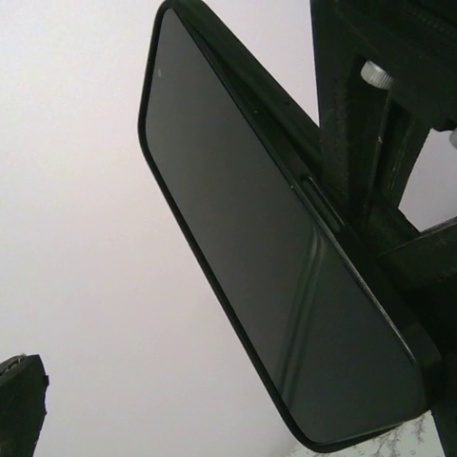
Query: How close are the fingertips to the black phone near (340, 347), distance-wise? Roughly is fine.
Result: approximately 3 cm
